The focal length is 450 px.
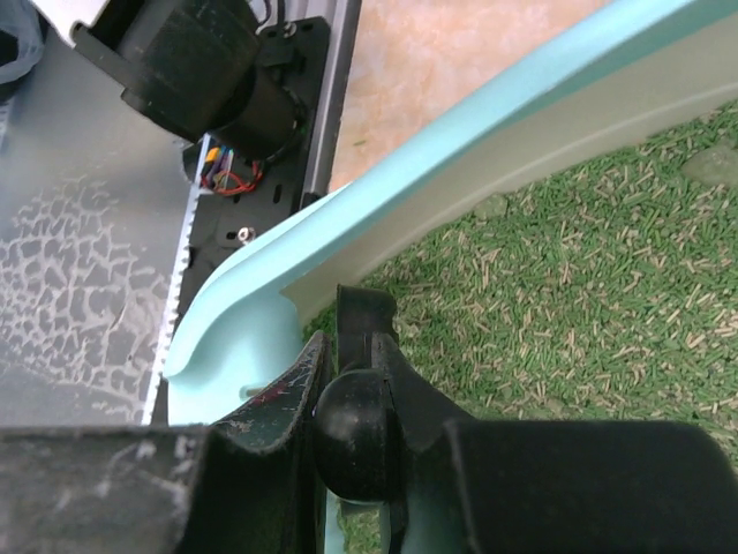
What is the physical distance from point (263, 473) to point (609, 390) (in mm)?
227

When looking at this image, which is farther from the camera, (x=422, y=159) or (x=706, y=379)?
(x=706, y=379)

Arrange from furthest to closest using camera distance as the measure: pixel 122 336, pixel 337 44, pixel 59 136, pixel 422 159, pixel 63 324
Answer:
pixel 59 136, pixel 63 324, pixel 122 336, pixel 337 44, pixel 422 159

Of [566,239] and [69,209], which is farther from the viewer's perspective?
[69,209]

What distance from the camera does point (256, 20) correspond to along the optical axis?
0.267m

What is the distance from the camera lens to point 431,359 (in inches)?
10.19

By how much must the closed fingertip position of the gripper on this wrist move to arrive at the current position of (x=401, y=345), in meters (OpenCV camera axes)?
(0.023, 0.018, 0.118)

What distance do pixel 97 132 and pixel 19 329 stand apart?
0.731 feet

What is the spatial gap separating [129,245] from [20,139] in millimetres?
278

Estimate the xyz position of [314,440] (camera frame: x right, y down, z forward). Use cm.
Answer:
(-1.1, 3.3, 9.2)

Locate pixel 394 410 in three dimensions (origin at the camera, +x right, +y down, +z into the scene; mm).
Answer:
(5, 25, 86)

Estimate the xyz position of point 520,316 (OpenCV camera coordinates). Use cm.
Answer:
(8.2, 2.0, 24.5)

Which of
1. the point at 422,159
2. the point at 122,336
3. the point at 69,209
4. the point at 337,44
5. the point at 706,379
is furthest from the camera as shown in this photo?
the point at 69,209

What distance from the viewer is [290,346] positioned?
227mm

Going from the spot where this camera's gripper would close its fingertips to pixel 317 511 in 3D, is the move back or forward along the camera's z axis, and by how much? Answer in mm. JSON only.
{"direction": "back", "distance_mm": 50}

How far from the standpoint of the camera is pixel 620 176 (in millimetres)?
228

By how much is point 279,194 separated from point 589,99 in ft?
0.750

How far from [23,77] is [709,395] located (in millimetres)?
772

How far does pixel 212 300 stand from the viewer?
8.55 inches

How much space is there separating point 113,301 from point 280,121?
233 millimetres

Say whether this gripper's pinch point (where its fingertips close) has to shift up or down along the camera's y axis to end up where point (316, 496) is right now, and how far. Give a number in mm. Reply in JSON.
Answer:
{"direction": "down", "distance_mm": 26}

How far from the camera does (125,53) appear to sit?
9.50 inches

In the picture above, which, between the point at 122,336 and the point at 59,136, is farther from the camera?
the point at 59,136

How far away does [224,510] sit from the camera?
0.043m

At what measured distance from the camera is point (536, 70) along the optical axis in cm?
13.3

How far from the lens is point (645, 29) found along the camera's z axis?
120 mm

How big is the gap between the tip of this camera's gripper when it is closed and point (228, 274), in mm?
97
